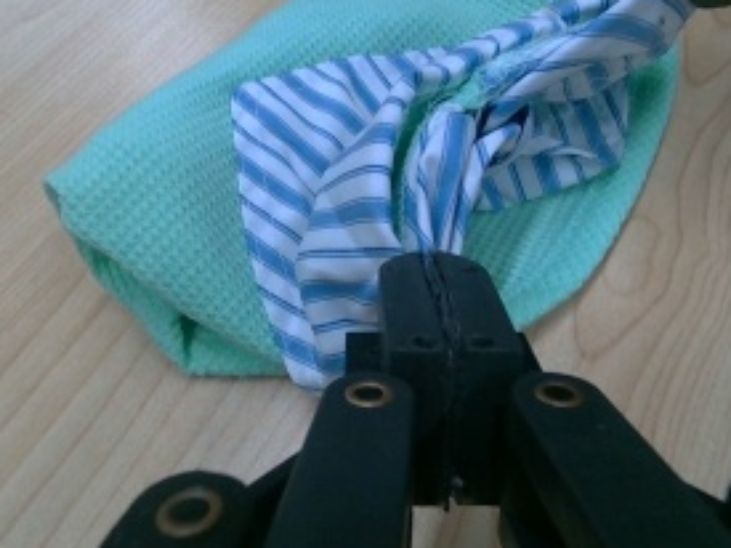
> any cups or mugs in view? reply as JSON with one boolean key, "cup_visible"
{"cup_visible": false}
> distance camera the spot at pixel 612,49
[inches]
4.6 inches
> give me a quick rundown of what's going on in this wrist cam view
A black gripper with its jaws closed is pinching a blue-and-white striped cloth. Under that is a mint green cloth with a waffle texture, bunched up on a light wood-grain surface. The striped cloth also stretches up toward the top right corner, where a bit of something dark is just in view.
